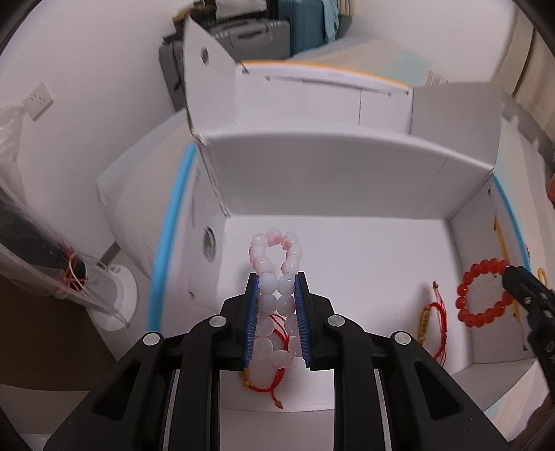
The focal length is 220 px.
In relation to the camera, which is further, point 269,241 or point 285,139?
point 285,139

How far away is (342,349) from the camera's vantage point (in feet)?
0.198

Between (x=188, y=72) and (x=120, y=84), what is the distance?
65.9 cm

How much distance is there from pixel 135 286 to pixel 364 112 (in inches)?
37.85

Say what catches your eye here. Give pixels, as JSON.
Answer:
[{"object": "pale pink bead bracelet", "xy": [275, 266]}]

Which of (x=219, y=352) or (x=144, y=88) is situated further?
(x=144, y=88)

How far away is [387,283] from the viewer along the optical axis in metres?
0.220

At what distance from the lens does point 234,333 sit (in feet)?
0.239

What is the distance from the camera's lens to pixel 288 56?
2.281 ft

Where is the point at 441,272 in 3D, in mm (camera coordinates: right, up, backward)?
(215, -60, -223)

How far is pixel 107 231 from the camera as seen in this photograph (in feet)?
2.428

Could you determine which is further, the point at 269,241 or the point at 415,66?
the point at 415,66

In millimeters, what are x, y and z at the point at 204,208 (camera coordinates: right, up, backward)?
(-65, 15, -188)

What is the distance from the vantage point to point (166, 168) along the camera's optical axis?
292mm

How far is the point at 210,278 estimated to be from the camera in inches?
7.90

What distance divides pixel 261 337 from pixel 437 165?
8.74 inches

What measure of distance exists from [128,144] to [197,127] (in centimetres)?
72.9

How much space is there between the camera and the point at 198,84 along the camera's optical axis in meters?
0.158
